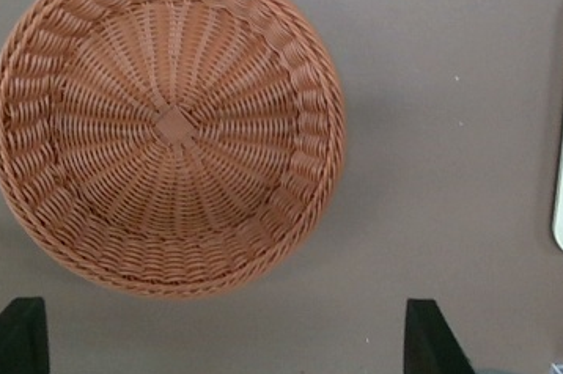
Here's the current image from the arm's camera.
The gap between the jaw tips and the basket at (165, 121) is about 39.2 centimetres.
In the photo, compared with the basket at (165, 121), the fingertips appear lower.
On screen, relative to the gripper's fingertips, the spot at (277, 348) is lower.
